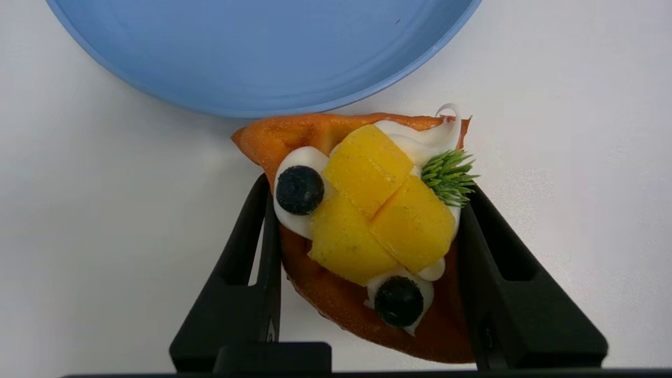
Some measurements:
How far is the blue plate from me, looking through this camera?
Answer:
Looks like 15.2cm.
